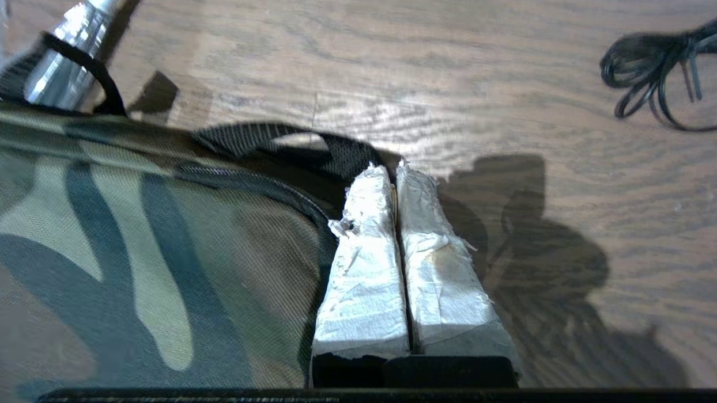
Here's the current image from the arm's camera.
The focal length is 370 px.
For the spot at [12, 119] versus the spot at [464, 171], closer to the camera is the spot at [12, 119].
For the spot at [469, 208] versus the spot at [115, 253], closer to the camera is the spot at [115, 253].
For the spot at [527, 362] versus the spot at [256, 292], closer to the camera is the spot at [256, 292].
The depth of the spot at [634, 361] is 285 mm.
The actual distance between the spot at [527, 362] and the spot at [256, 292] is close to 247 mm.
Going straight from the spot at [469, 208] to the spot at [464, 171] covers 31 mm.
